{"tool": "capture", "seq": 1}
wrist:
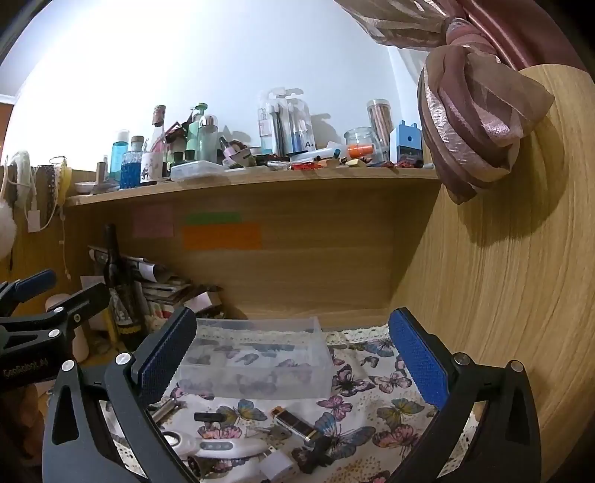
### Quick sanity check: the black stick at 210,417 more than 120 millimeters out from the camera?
yes

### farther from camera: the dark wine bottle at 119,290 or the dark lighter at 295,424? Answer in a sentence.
Measured from the camera, the farther of the dark wine bottle at 119,290 and the dark lighter at 295,424 is the dark wine bottle.

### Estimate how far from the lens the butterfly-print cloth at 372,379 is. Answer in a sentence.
Looking through the camera, the butterfly-print cloth at 372,379 is about 337 millimeters away.

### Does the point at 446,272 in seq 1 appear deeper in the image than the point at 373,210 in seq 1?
no

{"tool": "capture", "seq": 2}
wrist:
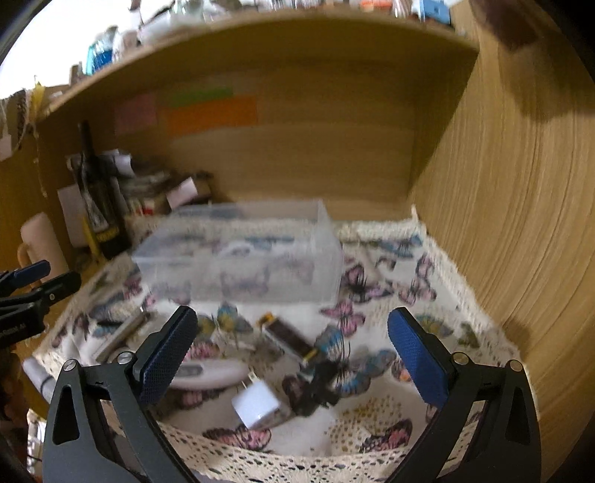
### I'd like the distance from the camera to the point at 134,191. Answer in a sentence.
In this image, the depth of the point at 134,191 is roughly 359 millimeters.

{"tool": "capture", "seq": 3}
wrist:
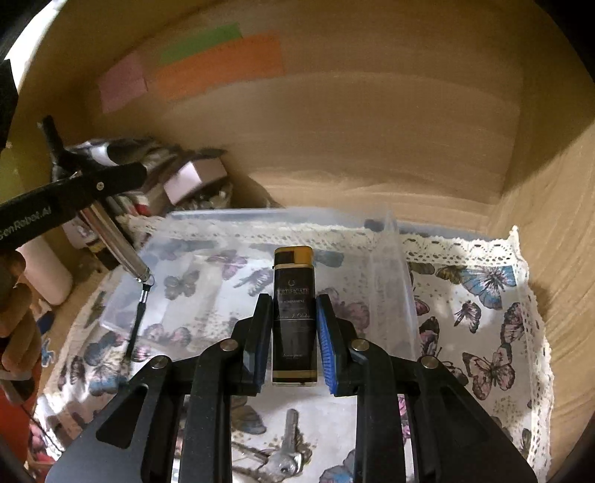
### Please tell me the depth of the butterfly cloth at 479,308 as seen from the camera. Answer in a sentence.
Measured from the camera, the butterfly cloth at 479,308 is 183 millimeters away.

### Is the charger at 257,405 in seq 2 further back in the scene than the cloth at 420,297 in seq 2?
no

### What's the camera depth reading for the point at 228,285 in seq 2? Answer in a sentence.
The distance from the camera to the point at 228,285 in seq 2 is 257 millimeters.

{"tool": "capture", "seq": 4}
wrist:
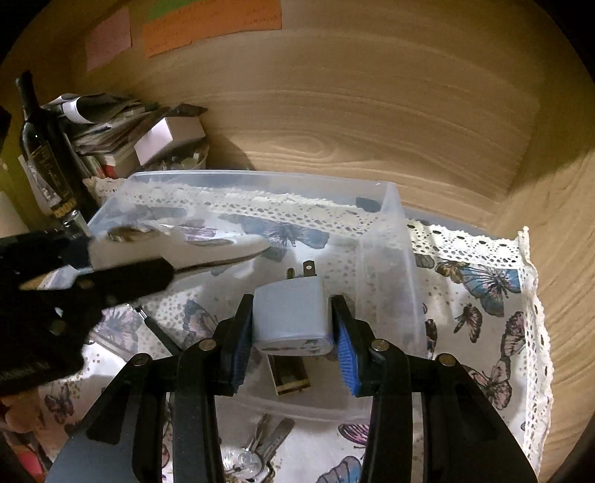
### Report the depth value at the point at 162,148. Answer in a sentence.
Measured from the camera, the point at 162,148 is 224 millimeters away.

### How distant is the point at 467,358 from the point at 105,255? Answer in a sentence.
Measured in 3D, the distance from the point at 105,255 to the point at 467,358 is 257 millimeters.

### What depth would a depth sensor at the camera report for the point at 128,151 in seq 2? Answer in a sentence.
The depth at the point at 128,151 in seq 2 is 428 millimeters.

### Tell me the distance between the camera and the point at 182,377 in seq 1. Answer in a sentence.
Measured from the camera, the point at 182,377 in seq 1 is 290 millimeters away.

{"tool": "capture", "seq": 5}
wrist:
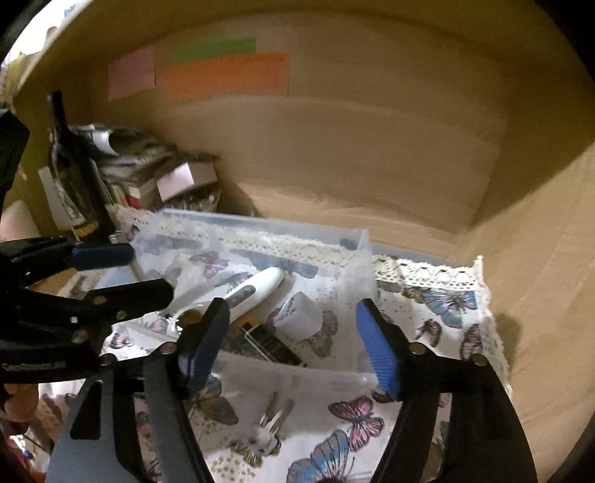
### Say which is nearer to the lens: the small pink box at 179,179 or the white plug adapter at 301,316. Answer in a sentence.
Depth-wise, of the small pink box at 179,179 and the white plug adapter at 301,316, the nearer is the white plug adapter.

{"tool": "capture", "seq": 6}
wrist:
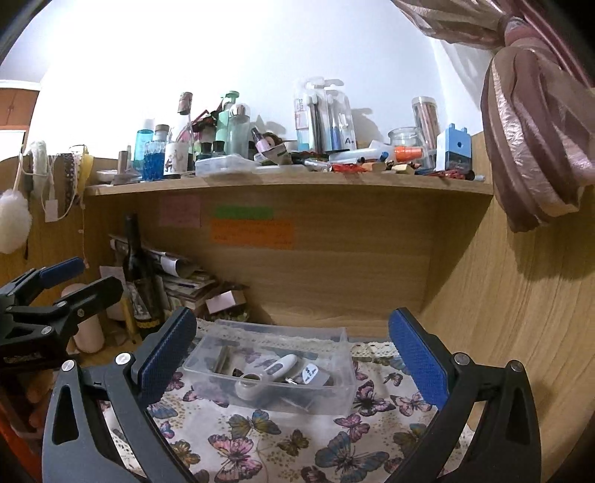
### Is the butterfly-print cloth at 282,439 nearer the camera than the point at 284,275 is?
yes

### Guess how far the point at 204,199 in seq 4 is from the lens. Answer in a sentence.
Relative to the camera, the point at 204,199 in seq 4 sits at a depth of 248 millimeters.

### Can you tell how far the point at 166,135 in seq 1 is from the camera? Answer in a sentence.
Along the camera's viewing axis, the point at 166,135 in seq 1 is 424 millimeters out.

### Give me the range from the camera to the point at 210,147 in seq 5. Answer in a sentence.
Along the camera's viewing axis, the point at 210,147 in seq 5 is 328 millimeters out.

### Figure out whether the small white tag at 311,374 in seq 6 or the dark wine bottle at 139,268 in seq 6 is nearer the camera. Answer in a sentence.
Of the two, the dark wine bottle at 139,268 in seq 6 and the small white tag at 311,374 in seq 6, the one nearest the camera is the small white tag.

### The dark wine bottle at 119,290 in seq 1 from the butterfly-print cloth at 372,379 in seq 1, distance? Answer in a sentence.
Going straight from the dark wine bottle at 119,290 in seq 1 to the butterfly-print cloth at 372,379 in seq 1 covers 521 millimeters.

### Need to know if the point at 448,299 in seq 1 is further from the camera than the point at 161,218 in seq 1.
no

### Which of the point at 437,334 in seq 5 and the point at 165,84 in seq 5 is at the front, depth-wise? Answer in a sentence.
The point at 437,334 in seq 5 and the point at 165,84 in seq 5 differ in depth, and the closer of them is the point at 437,334 in seq 5.

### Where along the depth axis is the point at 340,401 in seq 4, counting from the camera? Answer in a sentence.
From the lens, the point at 340,401 in seq 4 is about 128 millimeters away.

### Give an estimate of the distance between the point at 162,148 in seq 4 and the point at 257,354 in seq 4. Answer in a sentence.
Taking depth into account, the point at 162,148 in seq 4 and the point at 257,354 in seq 4 are 245 millimeters apart.

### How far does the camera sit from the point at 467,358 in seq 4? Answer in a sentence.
The range from the camera to the point at 467,358 in seq 4 is 133 millimeters.

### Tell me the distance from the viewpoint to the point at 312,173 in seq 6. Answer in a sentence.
Seen from the camera, the point at 312,173 in seq 6 lies at a depth of 258 millimeters.

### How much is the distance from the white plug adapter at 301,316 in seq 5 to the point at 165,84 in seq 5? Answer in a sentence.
The point at 165,84 in seq 5 lies at a distance from the white plug adapter at 301,316 in seq 5 of about 399 millimeters.

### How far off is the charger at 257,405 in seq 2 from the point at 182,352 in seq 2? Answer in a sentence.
A string stretched from the point at 182,352 in seq 2 to the charger at 257,405 in seq 2 would measure 92 millimeters.

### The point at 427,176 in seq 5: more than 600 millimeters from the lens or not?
no

